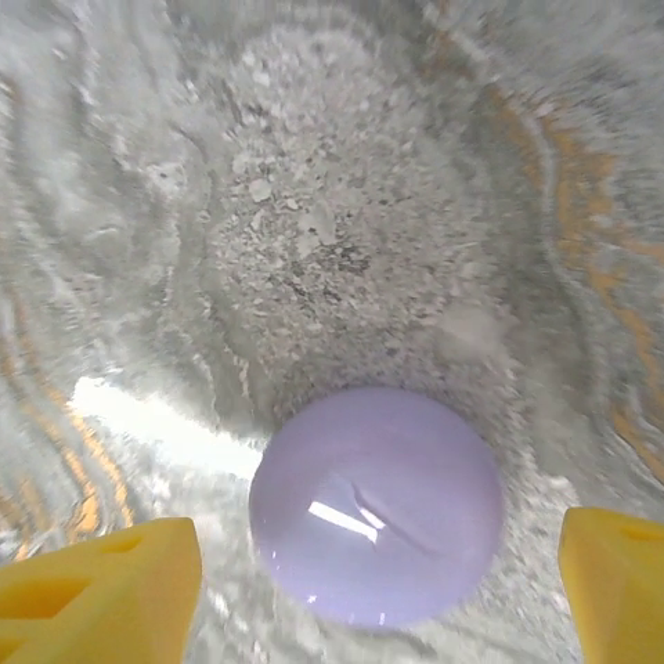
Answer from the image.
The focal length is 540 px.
end effector aim correction toward the charging case at <374, 505> (meters; positive means right and down)	[-0.001, -0.003]
